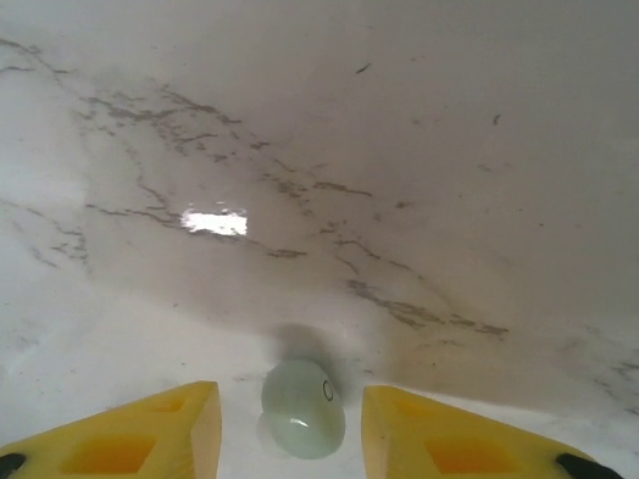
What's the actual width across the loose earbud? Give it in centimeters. 1.6 cm
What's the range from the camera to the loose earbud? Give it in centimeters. 9.5 cm
